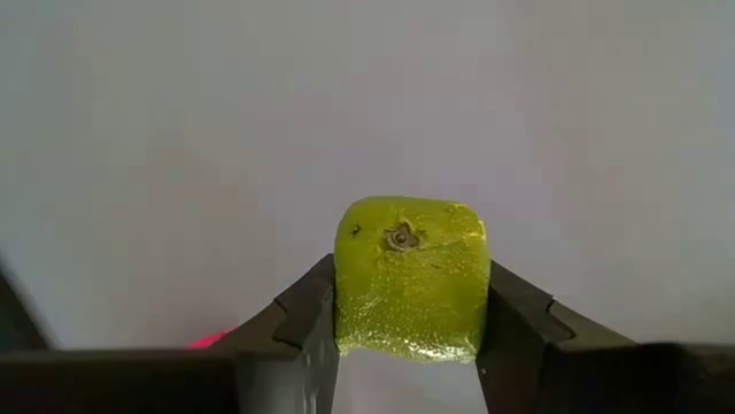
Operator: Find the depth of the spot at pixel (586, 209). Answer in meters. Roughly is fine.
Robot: 0.22 meters
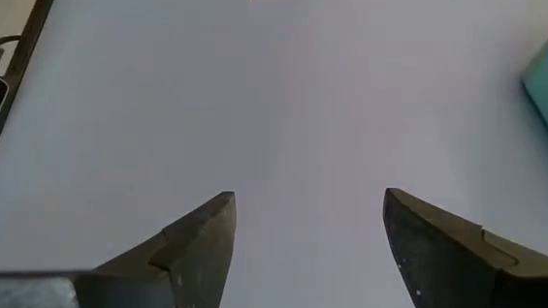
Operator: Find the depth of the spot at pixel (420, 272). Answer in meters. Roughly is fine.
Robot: 0.08 meters
